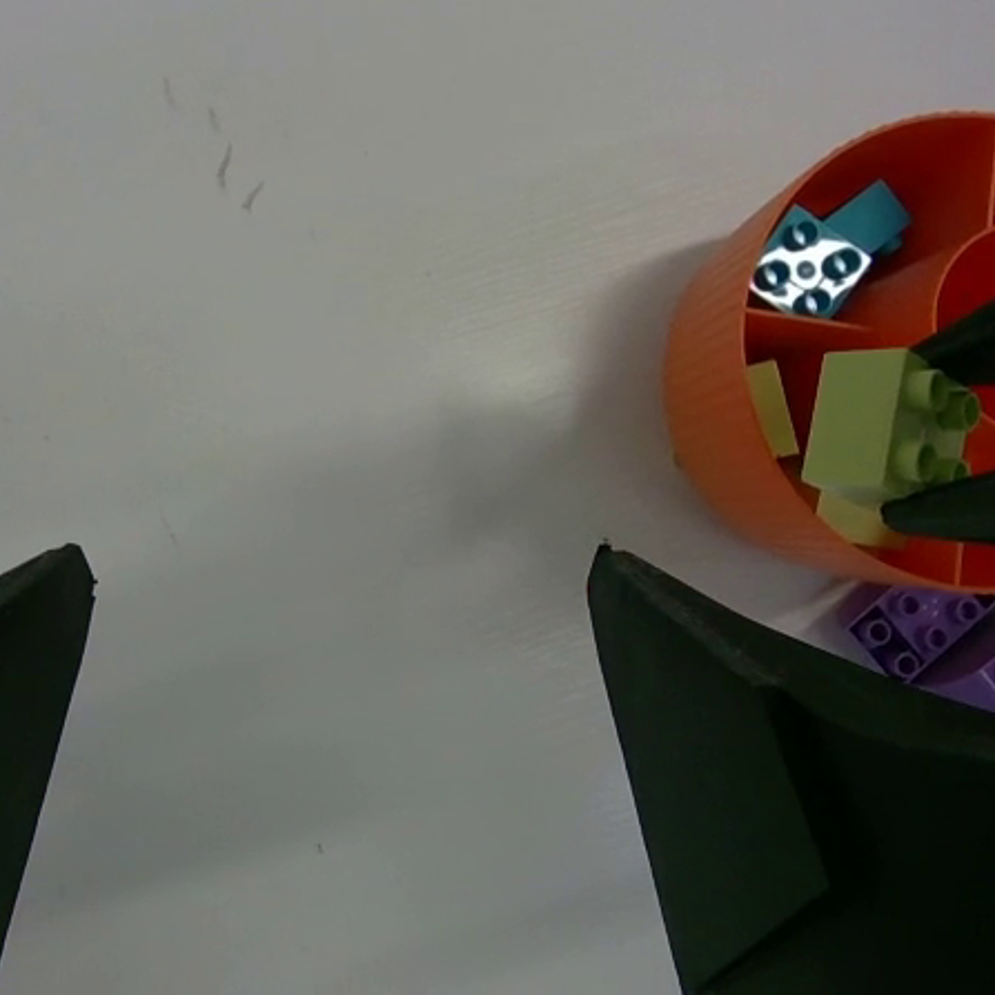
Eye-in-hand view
Q1. Does a forward move of 20 centimeters leave the gripper's fingertips short of the purple lego seen at (x=904, y=626)?
A1. No

Q2. From the camera's point of view, does the purple lego seen at (x=904, y=626) need to move closer or farther to get to the yellow-green brick seen at (x=893, y=417)?
A2. Closer

Q3. If the purple lego seen at (x=904, y=626) were slid to the orange bowl seen at (x=987, y=183), which way would it move in the image, down or up?
A3. Up

Q4. Going sideways, which direction moves the gripper away from the orange bowl seen at (x=987, y=183): right or left?
A4. Left

Q5. Can you tell me which way the gripper should slide sideways to avoid the yellow-green brick seen at (x=893, y=417)?
A5. Left

Q6. On which side of the purple lego seen at (x=904, y=626) does the gripper appear in the picture, right or left?
A6. Left

Q7. To place the yellow-green brick seen at (x=893, y=417) at the purple lego seen at (x=904, y=626), would a person move it down or up in the picture?
A7. Down

